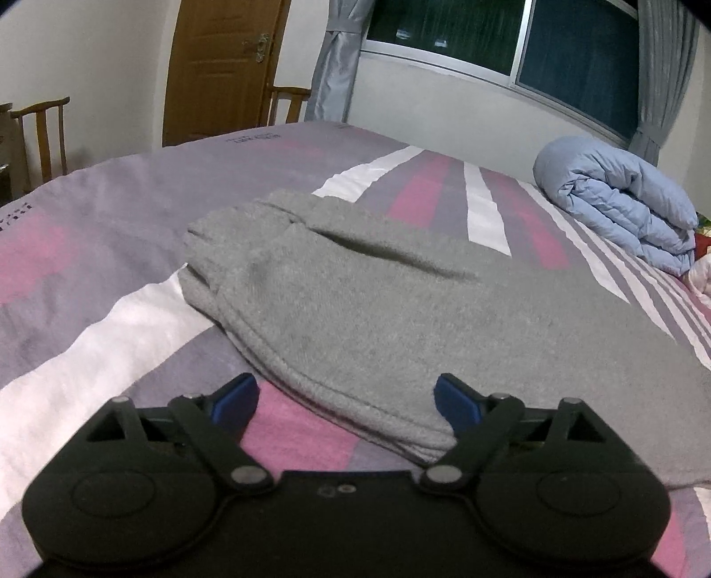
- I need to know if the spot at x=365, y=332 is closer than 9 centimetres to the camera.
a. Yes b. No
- b. No
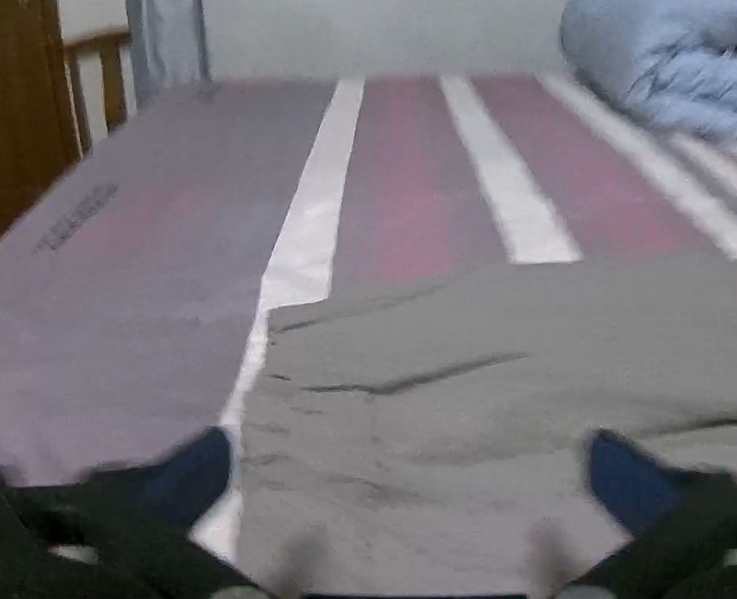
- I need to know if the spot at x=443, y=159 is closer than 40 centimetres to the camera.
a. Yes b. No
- b. No
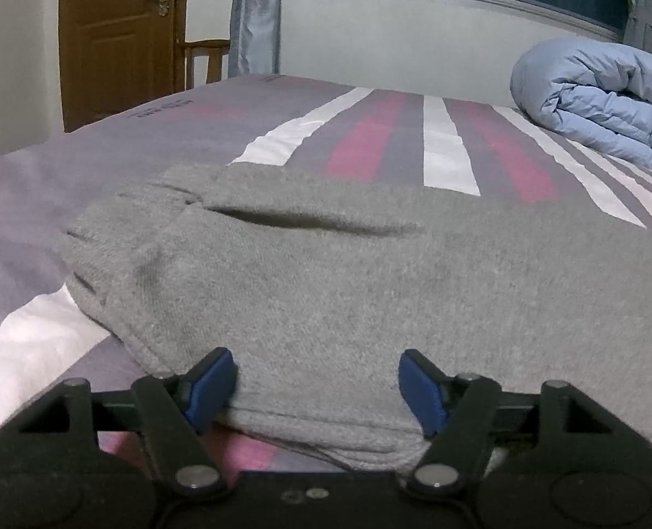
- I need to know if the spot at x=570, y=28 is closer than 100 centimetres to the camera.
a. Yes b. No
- b. No
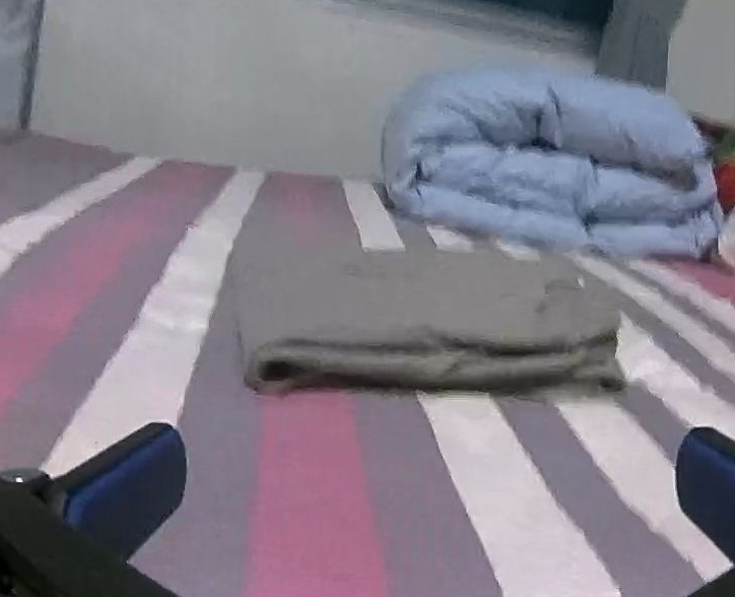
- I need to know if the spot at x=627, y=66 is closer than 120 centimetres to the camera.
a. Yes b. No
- b. No
